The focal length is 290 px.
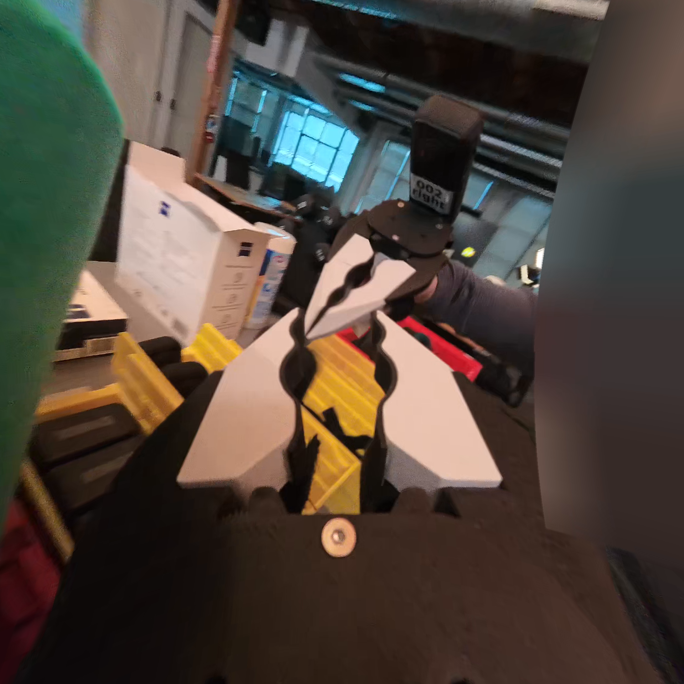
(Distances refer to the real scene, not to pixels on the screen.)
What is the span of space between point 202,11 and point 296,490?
7.415 m

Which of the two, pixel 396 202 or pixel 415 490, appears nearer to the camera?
pixel 415 490

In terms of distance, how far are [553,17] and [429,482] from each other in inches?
120.90

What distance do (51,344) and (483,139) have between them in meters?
6.126

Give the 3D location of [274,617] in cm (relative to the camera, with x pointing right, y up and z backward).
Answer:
(-1.0, -4.0, -4.1)

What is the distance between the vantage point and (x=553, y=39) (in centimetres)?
199.2

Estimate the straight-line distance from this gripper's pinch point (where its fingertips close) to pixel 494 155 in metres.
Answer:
6.170

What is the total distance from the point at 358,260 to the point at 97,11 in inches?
265.81

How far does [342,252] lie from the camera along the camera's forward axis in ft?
0.779

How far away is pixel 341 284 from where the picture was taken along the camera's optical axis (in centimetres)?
22.2

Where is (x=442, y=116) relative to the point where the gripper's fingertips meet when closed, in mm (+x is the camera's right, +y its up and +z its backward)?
(63, 126, -27)

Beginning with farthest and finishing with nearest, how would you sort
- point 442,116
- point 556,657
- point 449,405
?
point 442,116, point 449,405, point 556,657

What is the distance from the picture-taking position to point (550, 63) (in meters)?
3.204

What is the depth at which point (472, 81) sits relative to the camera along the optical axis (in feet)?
13.278

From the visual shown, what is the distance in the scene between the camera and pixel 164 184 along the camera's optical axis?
0.526 meters

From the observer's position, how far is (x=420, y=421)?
77 mm

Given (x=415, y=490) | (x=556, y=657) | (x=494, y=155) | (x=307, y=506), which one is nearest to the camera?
(x=556, y=657)

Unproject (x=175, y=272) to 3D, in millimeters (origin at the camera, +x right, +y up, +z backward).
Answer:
(-273, 114, -471)

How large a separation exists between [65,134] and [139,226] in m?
0.563

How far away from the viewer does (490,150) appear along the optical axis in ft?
15.517

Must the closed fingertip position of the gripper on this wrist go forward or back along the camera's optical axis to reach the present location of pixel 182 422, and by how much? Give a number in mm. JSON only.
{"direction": "back", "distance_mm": 77}

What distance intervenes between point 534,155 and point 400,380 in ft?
19.401

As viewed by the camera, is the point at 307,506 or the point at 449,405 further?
the point at 307,506

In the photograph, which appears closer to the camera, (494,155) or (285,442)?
(285,442)

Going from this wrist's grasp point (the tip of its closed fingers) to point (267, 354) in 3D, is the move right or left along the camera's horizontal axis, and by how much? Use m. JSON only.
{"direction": "left", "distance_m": 0.026}

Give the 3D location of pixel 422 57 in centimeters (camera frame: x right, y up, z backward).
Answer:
(115.8, 409.5, -413.6)

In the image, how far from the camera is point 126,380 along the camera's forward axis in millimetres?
306
